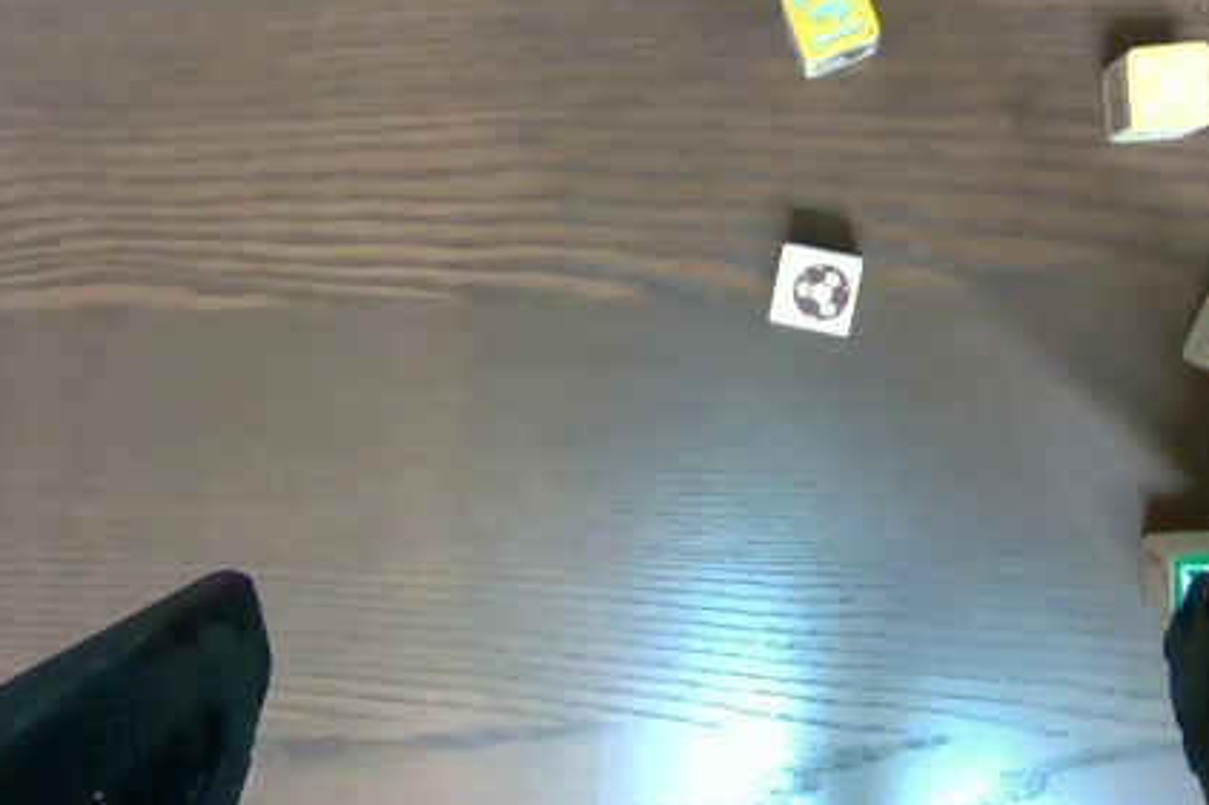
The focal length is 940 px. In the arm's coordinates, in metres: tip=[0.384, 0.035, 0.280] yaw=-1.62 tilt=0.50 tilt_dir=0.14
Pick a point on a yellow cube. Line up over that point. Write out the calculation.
Yellow cube: pixel (832, 21)
Going straight down, the gripper lands at: (779, 403)
Error right in the image ≈ 0.020 m
Error up in the image ≈ 0.146 m
Image right, in the arm's axes = (cos(yaw), sin(yaw)) = (cos(-1.62), sin(-1.62)) = (-0.049, -0.999)
Image up, in the arm's axes = (-sin(yaw), cos(yaw)) = (0.999, -0.049)
Move = error right * image right + error up * image up = 0.020 * (-0.049, -0.999) + 0.146 * (0.999, -0.049) = (0.145, -0.027) m
Goal = tip + move = (0.384, 0.035) + (0.145, -0.027) = (0.529, 0.008) m
Distance to move = sqrt(0.145^2 + (-0.027)^2) = 0.147 m
Lined up before moving (within 0.02 m)? 0.147 >= 0.02, so no
